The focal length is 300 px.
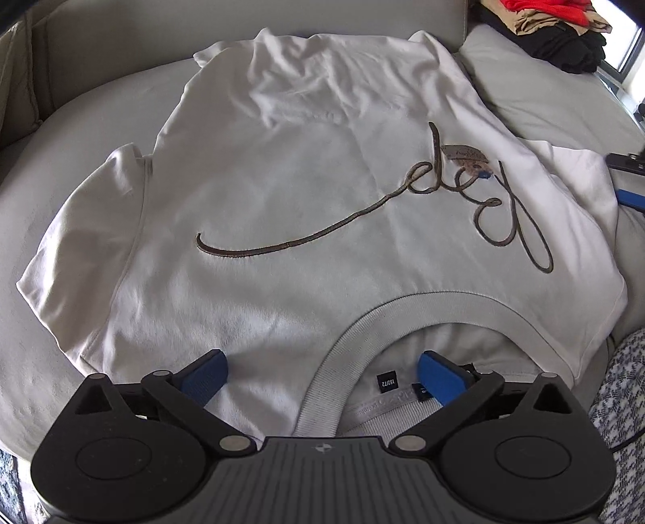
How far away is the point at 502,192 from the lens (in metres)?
0.230

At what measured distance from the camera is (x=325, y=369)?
0.151m

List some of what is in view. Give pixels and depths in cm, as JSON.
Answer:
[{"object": "little black size tag", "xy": [384, 381], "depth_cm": 14.8}, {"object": "brown cursive squiggle", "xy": [388, 197], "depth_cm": 21.4}, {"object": "collar", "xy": [403, 310], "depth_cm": 16.7}, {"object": "grey couch cushion", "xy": [101, 105], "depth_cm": 31.1}]

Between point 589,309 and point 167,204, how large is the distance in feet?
1.156

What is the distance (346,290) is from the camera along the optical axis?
173mm

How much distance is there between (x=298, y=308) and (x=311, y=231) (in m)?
0.056

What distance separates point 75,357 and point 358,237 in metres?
0.206

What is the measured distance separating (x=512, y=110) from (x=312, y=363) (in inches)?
16.51

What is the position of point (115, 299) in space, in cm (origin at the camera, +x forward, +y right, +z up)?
(16.3, -14.1, -0.7)

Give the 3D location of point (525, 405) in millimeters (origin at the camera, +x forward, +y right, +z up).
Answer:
(68, 55, -33)

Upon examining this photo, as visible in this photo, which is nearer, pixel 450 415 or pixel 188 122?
pixel 450 415

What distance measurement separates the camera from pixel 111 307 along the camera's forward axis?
160 millimetres

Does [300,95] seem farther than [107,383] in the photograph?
Yes

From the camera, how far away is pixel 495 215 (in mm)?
214

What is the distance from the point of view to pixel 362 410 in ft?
0.463

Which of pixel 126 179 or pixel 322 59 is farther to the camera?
pixel 322 59

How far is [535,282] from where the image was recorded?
0.184 metres

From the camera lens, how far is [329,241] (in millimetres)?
191
